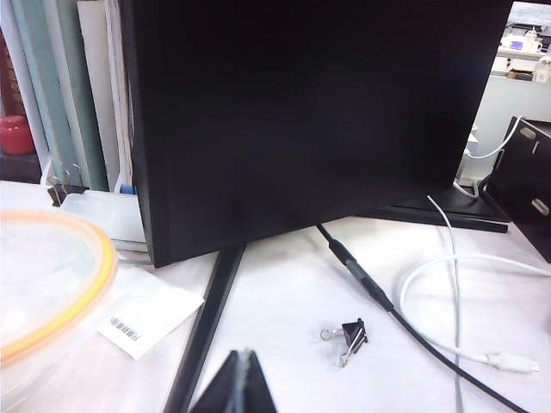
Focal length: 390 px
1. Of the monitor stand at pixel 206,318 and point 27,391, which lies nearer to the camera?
Point 27,391.
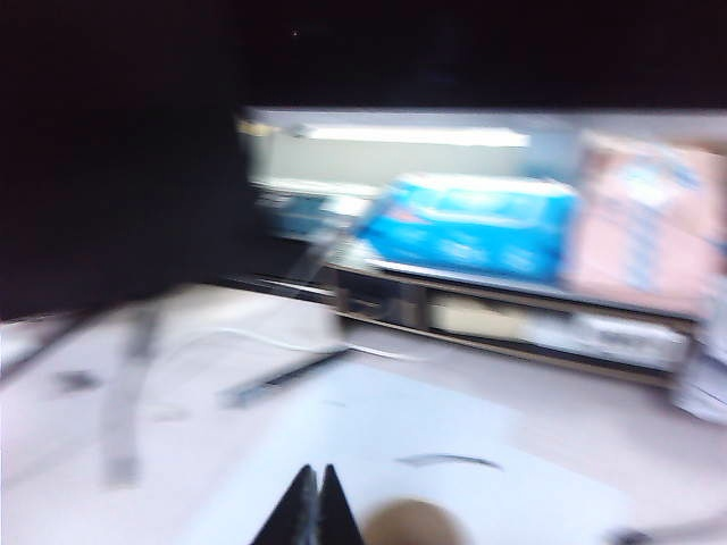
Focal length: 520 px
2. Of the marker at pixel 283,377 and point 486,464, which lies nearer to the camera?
Point 486,464.
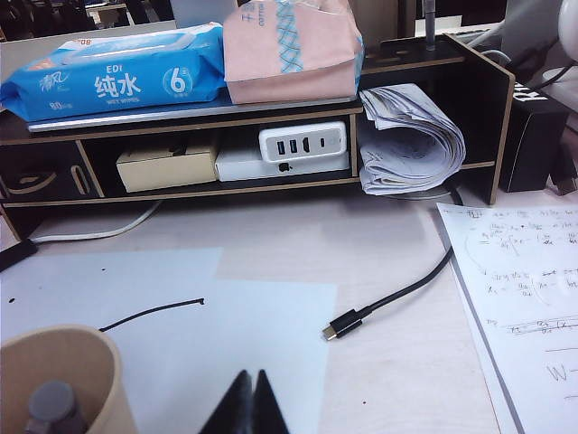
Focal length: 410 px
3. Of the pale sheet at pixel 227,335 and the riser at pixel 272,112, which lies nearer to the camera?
The pale sheet.
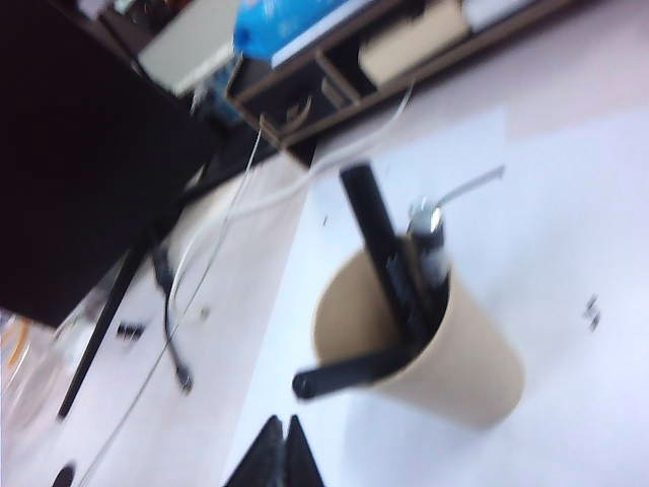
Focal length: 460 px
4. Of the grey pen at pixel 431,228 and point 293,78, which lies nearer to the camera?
The grey pen at pixel 431,228.
